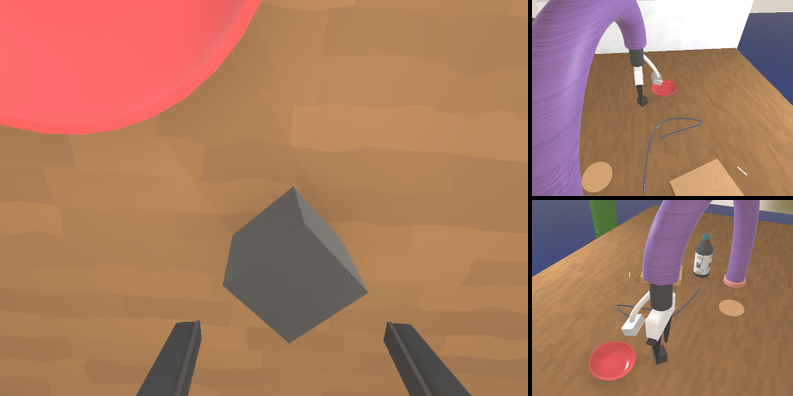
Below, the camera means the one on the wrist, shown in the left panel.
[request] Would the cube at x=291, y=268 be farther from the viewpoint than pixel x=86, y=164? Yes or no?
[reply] no
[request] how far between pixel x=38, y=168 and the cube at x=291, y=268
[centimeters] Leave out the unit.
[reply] 10.3
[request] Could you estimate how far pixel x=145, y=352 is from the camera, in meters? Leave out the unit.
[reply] 0.147
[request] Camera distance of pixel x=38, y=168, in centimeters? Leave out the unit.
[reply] 11.1
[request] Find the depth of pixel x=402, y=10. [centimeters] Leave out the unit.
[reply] 9.2
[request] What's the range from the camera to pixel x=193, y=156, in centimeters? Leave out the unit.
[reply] 11.0
